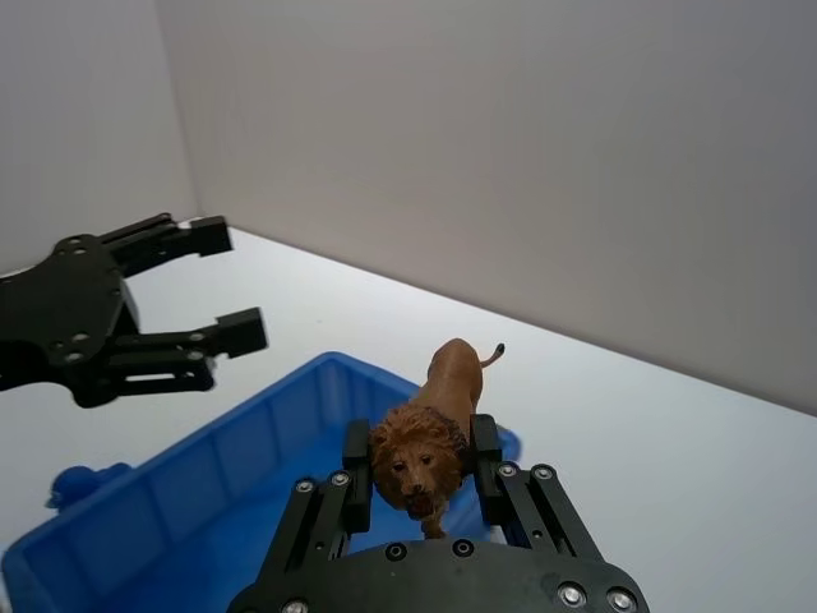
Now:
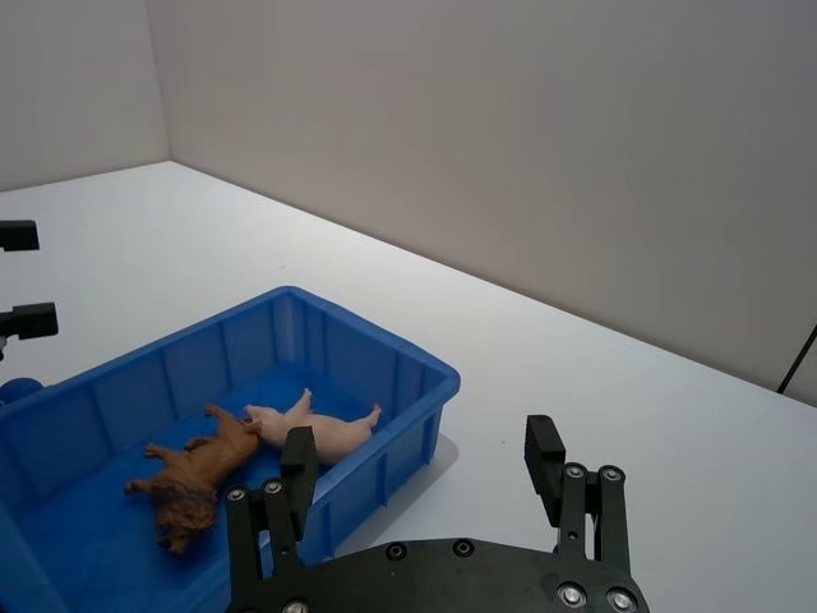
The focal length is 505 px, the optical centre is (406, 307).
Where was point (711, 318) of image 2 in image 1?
[769, 350]
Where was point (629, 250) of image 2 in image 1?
[674, 285]
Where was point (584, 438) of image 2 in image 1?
[649, 493]
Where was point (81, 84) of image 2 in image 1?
[113, 158]
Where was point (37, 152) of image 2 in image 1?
[75, 226]
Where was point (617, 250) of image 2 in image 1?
[660, 286]
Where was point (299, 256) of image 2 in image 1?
[334, 310]
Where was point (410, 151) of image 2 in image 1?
[437, 198]
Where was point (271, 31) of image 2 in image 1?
[291, 92]
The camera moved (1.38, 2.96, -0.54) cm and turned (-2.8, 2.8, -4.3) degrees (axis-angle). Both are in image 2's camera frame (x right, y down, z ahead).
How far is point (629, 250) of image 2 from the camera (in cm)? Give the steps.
In image 1: (674, 285)
Lens distortion: small
Without the rotation = (674, 285) rotated by (2.8, -2.8, 4.3) degrees = (646, 280)
Shift in y = 280 - 250 = 30 px
Pixels from centre = 280 - 307 = -27 px
Depth = (focal length · move down - pixels from centre · move ahead) / shift = (505 · 2.96 - (-27) · (-0.54)) / 30 = (1494.8 - 14.58) / 30 = 1480.22 / 30 = 49.3 cm
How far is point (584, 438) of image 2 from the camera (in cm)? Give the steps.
In image 1: (649, 493)
Lens distortion: small
Without the rotation = (649, 493) rotated by (2.8, -2.8, 4.3) degrees = (602, 478)
Shift in y = 478 - 438 = 40 px
Pixels from centre = 478 - 307 = 171 px
Depth = (focal length · move down - pixels from centre · move ahead) / shift = (505 · 2.96 - 171 · (-0.54)) / 40 = (1494.8 - (-92.34)) / 40 = 1587.14 / 40 = 39.7 cm
